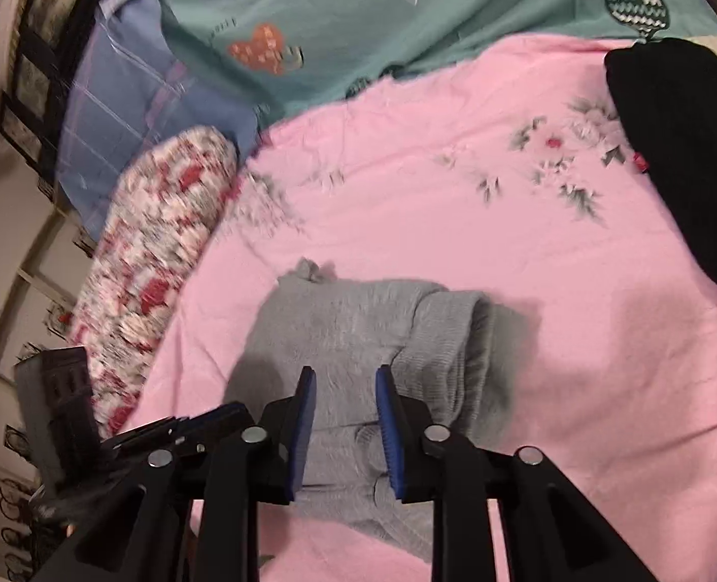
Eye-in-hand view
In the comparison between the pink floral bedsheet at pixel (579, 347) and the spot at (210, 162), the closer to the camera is the pink floral bedsheet at pixel (579, 347).
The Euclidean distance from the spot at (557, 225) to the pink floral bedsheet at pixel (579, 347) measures 0.117 meters.
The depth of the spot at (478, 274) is 0.266 meters.
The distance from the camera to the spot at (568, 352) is 0.191 meters.
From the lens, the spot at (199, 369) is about 0.424 meters away.
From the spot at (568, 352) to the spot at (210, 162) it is 0.722 meters.
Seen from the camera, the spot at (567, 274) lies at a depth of 0.219 meters.
